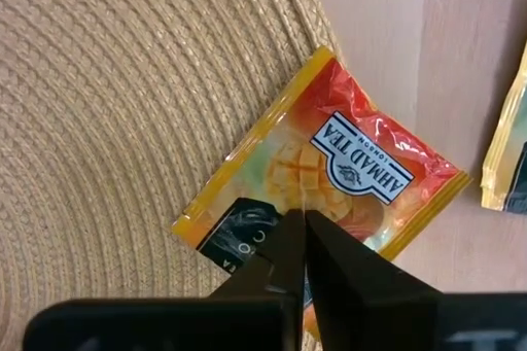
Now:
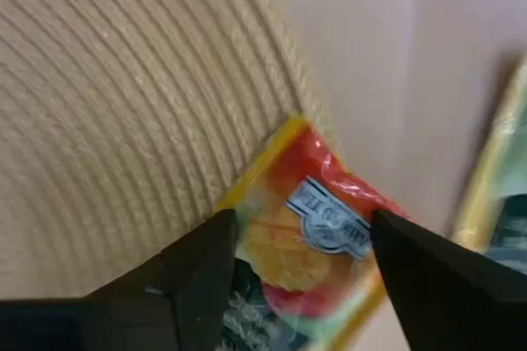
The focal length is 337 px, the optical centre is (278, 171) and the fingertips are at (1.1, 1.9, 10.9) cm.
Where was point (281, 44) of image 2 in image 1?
out of view
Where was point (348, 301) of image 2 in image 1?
[376, 236]
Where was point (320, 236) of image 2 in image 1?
[346, 177]
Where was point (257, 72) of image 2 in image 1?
[272, 21]
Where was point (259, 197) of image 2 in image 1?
[283, 135]
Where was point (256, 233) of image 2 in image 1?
[278, 173]
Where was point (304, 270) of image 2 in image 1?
[327, 208]
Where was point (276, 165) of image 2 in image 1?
[301, 102]
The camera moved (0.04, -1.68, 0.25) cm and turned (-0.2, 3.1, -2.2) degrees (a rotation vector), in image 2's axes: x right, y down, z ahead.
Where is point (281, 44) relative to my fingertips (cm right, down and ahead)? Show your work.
Match in image 1: out of view, so can't triangulate
Depth ~ 9.9 cm
Right of the camera = (x - centre x) * depth / focal length = (281 - 278) * 9.9 / 337 = 0.1 cm
Down from the camera = (y - centre y) * depth / focal length = (44 - 171) * 9.9 / 337 = -3.7 cm
Offset = (right, down, depth) - fingertips = (0.1, -3.7, 9.9) - (1.1, 1.9, 10.9) = (-1.0, -5.6, -1.0) cm
Between the fingers? no
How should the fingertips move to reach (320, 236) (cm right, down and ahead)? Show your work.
Match in image 1: (346, 177)
Lens distortion: small
Corrected for the turn = (346, 177) rotated by (0.2, -3.1, 2.2) degrees = (327, 178)
Disparity in y = 178 - 236 = -58 px
Pixels from centre = 178 - 171 = 7 px
Depth = (focal length * move down - pixels from centre * move ahead) / disparity = (337 * (-1.68) - 7 * 0.25) / (-58) = (-566.16 - 1.75) / (-58) = -567.91 / (-58) = 9.8 cm
Right of the camera = (x - centre x) * depth / focal length = (320 - 278) * 9.8 / 337 = 1.2 cm
Down from the camera = (y - centre y) * depth / focal length = (236 - 171) * 9.8 / 337 = 1.9 cm
Offset = (right, down, depth) - fingertips = (1.2, 1.9, 9.8) - (1.1, 1.9, 10.9) = (0.1, 0.0, -1.1) cm
Between the fingers? yes
